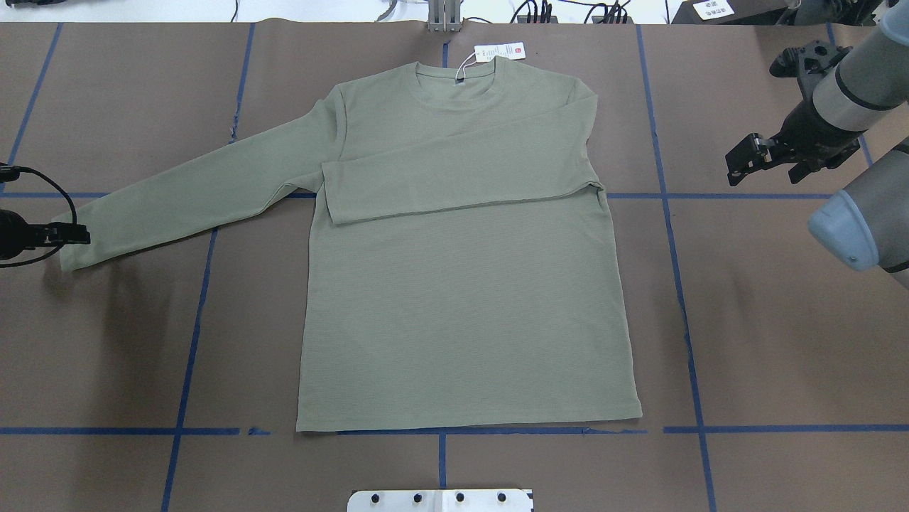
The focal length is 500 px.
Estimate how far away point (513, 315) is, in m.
0.820
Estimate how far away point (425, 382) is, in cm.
78.3
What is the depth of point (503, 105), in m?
0.969
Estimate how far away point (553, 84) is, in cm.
98.6
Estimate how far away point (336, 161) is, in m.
0.905
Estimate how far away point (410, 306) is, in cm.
82.7
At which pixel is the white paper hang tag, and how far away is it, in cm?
(513, 50), 101.8 cm
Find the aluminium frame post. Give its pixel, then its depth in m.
(442, 16), 0.989 m
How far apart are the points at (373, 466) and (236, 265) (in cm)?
40.6
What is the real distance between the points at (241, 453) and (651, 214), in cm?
78.1
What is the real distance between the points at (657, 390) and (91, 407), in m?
0.878
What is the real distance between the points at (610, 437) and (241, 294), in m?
0.635
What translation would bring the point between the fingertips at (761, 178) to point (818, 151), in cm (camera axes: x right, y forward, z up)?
-1.3, -13.3, 1.3
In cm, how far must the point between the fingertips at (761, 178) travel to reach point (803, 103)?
15.9
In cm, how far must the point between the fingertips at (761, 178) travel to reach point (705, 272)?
18.8
